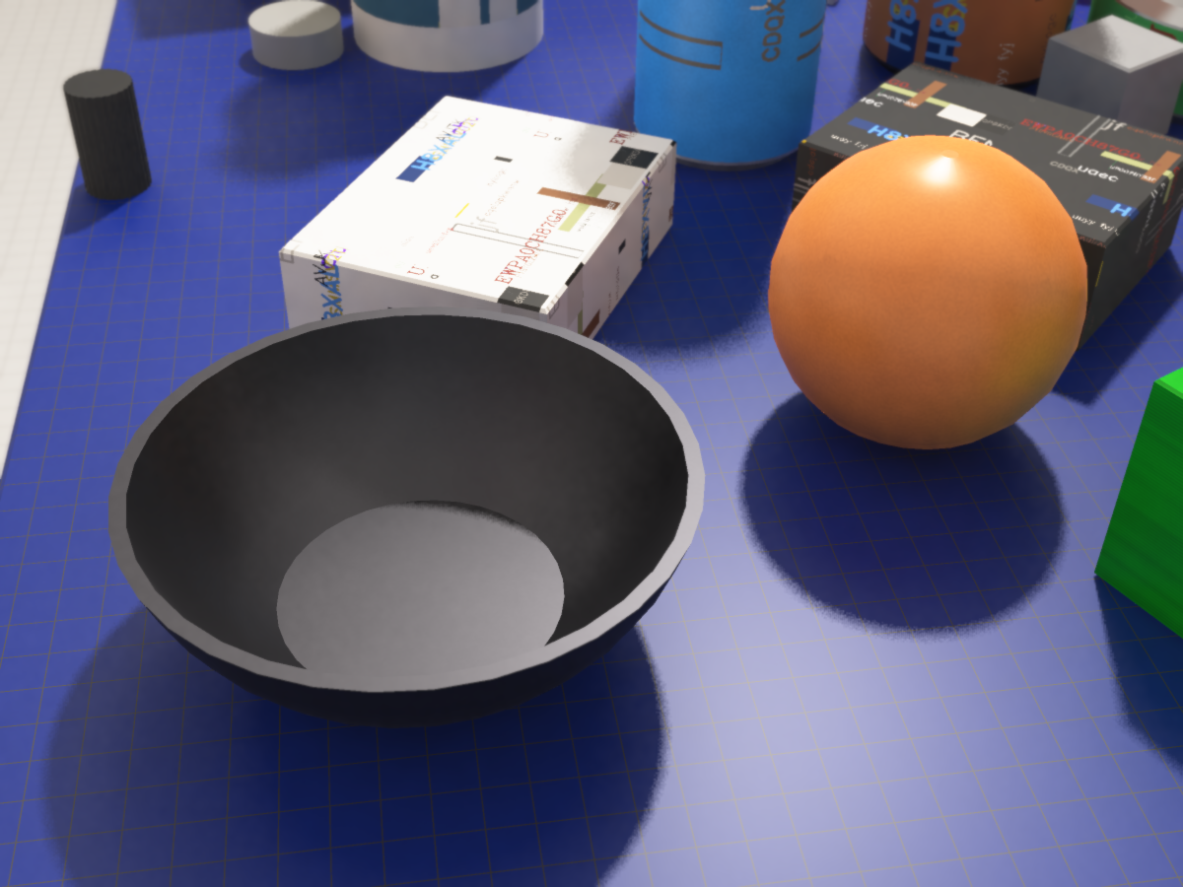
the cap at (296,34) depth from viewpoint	471 mm.
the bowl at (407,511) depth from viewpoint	304 mm.
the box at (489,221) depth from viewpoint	352 mm.
